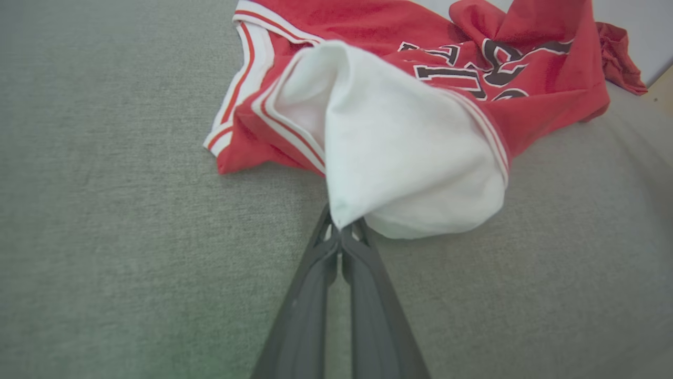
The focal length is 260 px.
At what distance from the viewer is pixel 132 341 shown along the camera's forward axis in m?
0.090

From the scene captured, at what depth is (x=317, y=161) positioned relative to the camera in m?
0.117

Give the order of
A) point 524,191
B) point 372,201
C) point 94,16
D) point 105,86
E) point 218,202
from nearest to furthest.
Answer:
point 372,201 < point 218,202 < point 105,86 < point 524,191 < point 94,16

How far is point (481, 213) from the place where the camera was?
0.125 meters

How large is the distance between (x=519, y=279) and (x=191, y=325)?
0.164 m

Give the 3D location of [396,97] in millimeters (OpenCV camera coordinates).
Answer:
(24, -42, 101)

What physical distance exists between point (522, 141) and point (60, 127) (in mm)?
272

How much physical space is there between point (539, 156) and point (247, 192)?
21.9cm

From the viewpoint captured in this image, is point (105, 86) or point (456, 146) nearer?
point (456, 146)

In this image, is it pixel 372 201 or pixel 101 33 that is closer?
pixel 372 201

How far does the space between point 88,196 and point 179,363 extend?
85 millimetres

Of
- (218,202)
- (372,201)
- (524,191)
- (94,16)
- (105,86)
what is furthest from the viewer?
(94,16)

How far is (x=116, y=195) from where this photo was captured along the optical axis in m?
0.113

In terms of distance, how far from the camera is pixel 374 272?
0.073 m

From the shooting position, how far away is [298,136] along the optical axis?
4.32 inches

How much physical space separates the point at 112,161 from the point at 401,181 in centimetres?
13.8

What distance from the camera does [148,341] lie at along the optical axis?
0.091 m

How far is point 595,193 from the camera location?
18.5 centimetres

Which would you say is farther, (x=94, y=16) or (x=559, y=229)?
(x=94, y=16)

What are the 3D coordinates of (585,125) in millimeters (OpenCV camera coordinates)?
(257, -79, 246)

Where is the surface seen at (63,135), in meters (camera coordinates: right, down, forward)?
(-0.140, -0.034, 0.121)

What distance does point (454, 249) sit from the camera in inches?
5.39

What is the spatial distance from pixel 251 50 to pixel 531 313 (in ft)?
0.822
